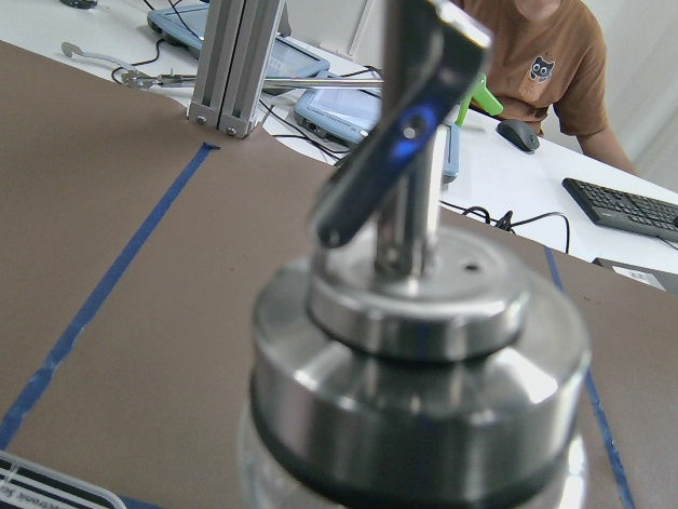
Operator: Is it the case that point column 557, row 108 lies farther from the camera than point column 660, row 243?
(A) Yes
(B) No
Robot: A
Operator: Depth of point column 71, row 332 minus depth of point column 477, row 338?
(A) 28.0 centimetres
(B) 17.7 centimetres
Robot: B
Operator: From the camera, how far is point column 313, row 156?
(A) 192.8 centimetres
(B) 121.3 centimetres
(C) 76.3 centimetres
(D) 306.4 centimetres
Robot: C
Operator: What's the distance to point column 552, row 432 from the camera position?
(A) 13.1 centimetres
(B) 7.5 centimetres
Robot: A
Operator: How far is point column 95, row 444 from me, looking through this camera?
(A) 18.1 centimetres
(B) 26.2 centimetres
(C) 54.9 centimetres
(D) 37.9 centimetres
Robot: B
